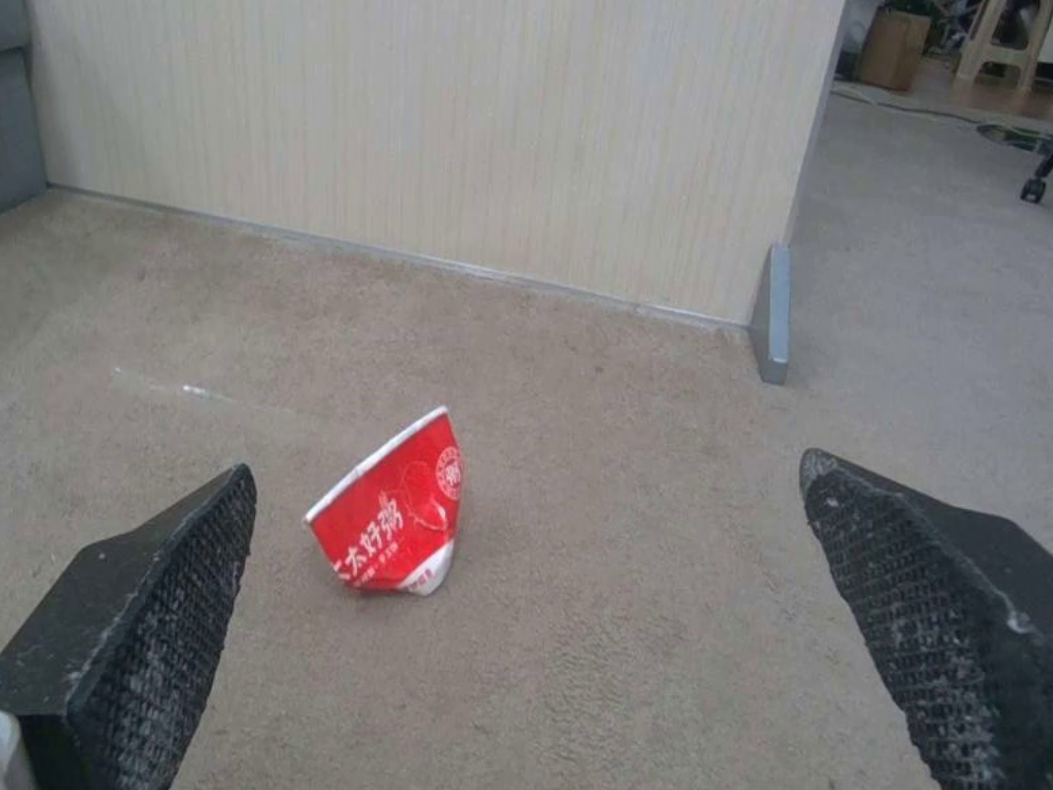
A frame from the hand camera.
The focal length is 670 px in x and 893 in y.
**Question:** I'd like to know the width of the carton at (395,515). Answer in mm. Roughly is fine.
**Answer:** roughly 133 millimetres

